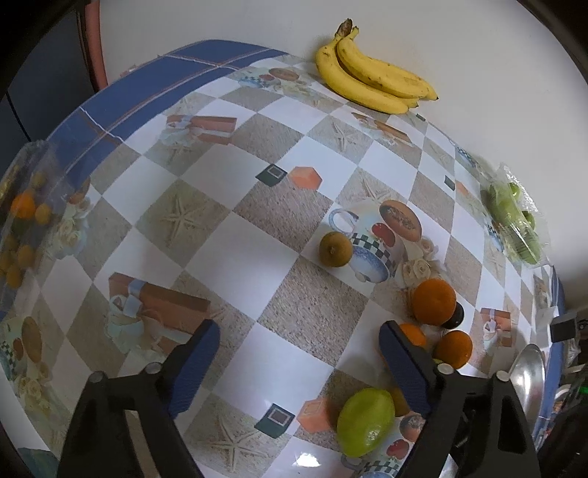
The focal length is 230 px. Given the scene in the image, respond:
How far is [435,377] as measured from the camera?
0.069 m

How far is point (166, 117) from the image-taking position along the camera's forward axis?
0.666 feet

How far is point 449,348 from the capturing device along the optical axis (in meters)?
0.147

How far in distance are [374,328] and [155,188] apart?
0.742 feet

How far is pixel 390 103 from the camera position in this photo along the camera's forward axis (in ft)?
0.858

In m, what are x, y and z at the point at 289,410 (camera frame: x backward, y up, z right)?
(-0.134, -0.107, -0.006)

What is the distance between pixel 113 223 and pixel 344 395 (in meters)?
0.241

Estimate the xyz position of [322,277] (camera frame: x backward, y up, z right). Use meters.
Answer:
(-0.173, -0.014, 0.018)

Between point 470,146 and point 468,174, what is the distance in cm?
9.2

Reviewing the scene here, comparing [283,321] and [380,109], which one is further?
[380,109]

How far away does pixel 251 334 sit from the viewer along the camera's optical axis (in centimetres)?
14.8

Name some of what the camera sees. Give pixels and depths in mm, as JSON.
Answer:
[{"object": "oranges", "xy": [434, 301], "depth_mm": 153}, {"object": "green fruit", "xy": [365, 420], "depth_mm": 111}]

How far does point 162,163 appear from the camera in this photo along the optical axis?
7.11 inches

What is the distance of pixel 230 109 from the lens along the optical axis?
22.1 centimetres

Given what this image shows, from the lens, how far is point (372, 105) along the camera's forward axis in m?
0.270

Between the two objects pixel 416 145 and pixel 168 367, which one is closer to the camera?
pixel 168 367

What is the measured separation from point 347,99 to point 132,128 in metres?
0.309

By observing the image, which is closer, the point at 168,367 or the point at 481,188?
the point at 168,367
